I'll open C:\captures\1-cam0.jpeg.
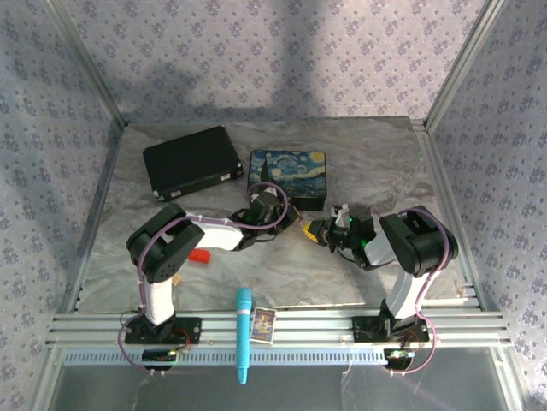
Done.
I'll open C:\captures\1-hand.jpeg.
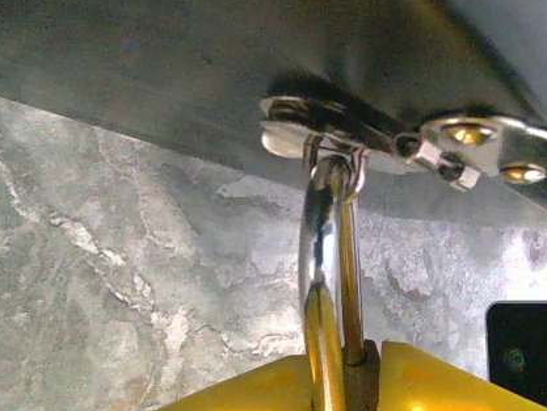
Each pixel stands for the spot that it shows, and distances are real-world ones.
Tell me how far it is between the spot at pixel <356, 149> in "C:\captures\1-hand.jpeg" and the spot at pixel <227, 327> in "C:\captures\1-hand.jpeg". Approx. 72 mm.
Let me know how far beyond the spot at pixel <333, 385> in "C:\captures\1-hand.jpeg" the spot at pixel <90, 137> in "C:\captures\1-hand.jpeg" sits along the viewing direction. Approx. 32 mm.
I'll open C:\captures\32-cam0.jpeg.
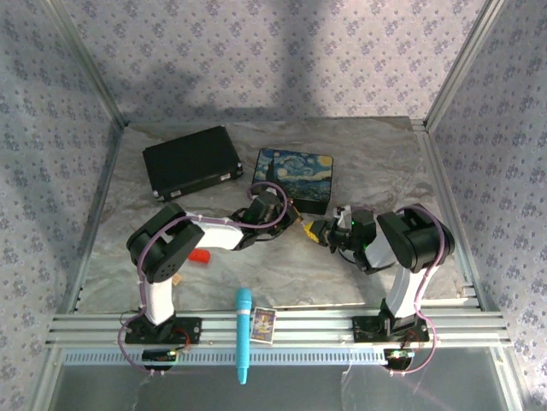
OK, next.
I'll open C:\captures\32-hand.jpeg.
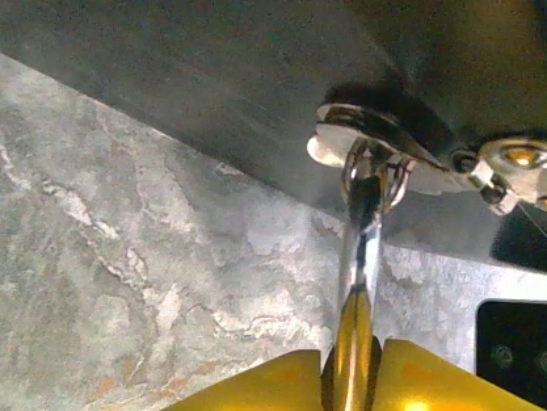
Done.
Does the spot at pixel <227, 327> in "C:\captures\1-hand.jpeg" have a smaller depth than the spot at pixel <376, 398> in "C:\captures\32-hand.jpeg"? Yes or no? No.
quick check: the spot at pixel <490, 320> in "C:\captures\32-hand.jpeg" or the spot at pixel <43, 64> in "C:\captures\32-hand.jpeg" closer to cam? The spot at pixel <43, 64> in "C:\captures\32-hand.jpeg".
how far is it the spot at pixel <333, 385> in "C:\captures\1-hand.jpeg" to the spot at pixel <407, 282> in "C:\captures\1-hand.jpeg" Approx. 131 mm.
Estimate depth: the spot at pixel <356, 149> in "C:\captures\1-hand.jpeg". Approx. 74 mm.
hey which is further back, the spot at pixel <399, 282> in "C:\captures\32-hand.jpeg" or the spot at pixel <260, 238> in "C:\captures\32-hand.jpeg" The spot at pixel <399, 282> in "C:\captures\32-hand.jpeg".
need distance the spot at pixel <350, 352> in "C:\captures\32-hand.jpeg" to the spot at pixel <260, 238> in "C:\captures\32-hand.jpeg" Approx. 66 mm.
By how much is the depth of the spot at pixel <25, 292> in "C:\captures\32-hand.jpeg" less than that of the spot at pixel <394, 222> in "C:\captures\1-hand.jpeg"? 88 mm.
